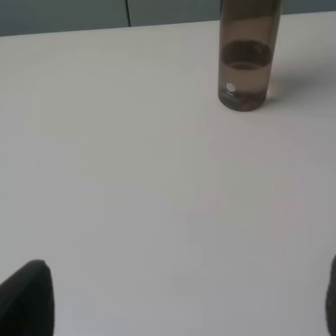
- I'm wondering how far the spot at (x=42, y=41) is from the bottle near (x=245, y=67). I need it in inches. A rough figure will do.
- ~12 in.
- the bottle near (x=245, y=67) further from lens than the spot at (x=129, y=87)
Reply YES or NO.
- NO.
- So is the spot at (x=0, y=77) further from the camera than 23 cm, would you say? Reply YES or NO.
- YES.
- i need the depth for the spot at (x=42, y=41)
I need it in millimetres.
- ~619 mm.
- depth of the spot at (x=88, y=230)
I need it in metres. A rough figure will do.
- ~0.41 m.
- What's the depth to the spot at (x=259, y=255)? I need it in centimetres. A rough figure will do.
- ~38 cm.
